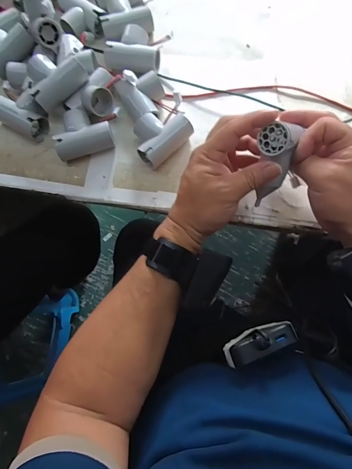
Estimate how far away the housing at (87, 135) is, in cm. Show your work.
Edge pixels: (52, 139), (108, 122)
Physical span ≈ 7.8 cm
Span in the image = √((108 − 52)² + (139 − 122)²) = 59 px
Focal length ≈ 300 px
Distance from the camera = focal length × physical span ÷ span in the image = 300 × 7.8 ÷ 59 = 39.7 cm
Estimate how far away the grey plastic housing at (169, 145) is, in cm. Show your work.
Edge pixels: (143, 161), (188, 120)
Physical span ≈ 8.0 cm
Span in the image = √((188 − 143)² + (161 − 120)²) = 61 px
Distance from the camera = focal length × physical span ÷ span in the image = 300 × 8.0 ÷ 61 = 39.3 cm
